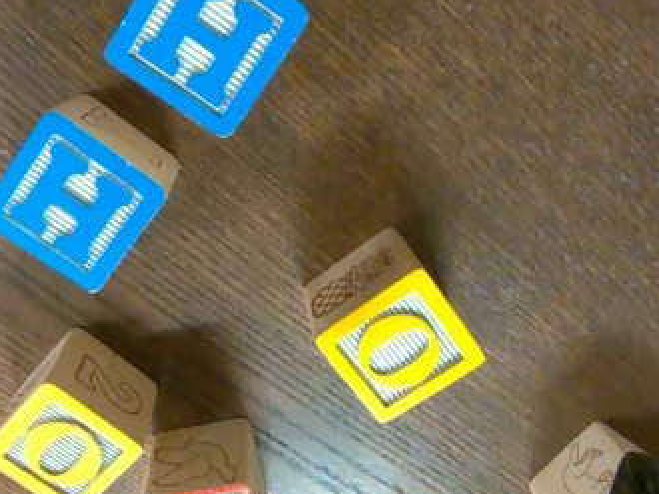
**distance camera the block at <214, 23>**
approximately 12.5 cm

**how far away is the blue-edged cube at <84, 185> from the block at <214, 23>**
approximately 4.2 cm

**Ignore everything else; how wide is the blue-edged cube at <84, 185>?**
approximately 2.9 cm

